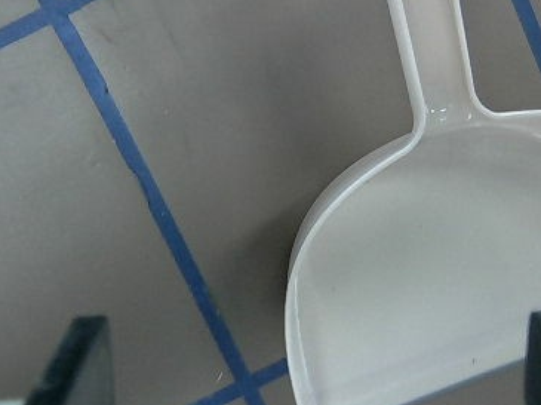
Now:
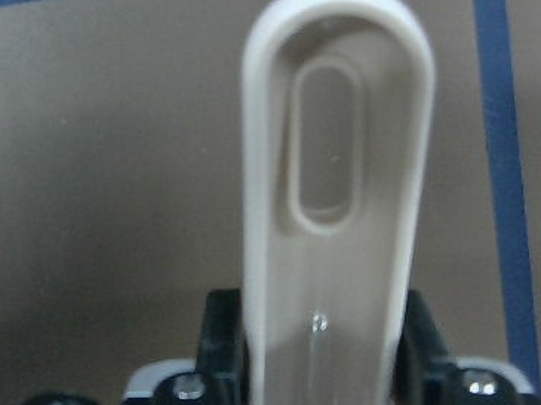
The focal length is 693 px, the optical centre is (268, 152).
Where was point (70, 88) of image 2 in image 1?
out of view
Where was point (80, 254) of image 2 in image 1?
[293, 63]
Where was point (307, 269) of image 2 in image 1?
out of view
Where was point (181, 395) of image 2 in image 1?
on the gripper
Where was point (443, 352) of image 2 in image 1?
on the gripper
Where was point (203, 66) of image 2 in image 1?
out of view
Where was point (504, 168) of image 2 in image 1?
out of view
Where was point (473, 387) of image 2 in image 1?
on the gripper
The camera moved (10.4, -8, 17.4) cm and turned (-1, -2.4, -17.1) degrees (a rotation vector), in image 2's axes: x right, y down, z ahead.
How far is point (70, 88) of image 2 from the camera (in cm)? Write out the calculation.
Match in image 1: out of view, so can't triangulate
Estimated depth ~ 20.8 cm
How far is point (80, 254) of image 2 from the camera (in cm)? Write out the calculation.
Match in image 1: (293, 63)
Lens distortion: small
With the camera's turn undone = (293, 63) rotated by (1, 2.4, 17.1) degrees = (349, 66)
Disparity in x = 349 - 80 = 269 px
Pixels from centre = 349 - 268 = 81 px
Depth = (focal length * move right - pixels from centre * move ahead) / disparity = (693 * 10.4 - 81 * 17.4) / 269 = (7207.2 - 1409.4) / 269 = 5797.8 / 269 = 21.6 cm
